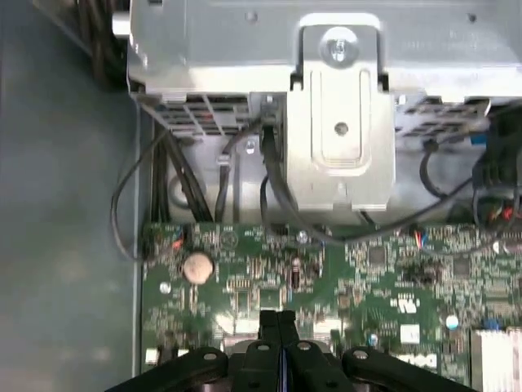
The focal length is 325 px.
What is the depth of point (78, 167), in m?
0.148
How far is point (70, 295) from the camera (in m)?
0.140
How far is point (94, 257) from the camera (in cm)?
16.4
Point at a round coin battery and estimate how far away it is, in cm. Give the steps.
Position in the image: (196, 267)
Opposite edges: (197, 252), (197, 285)
Size in the image = 285 - 252 = 33 px
True size ~ 2.1 cm
Depth = focal length * true size / size in the image = 325 * 2.1 / 33 = 20.7 cm
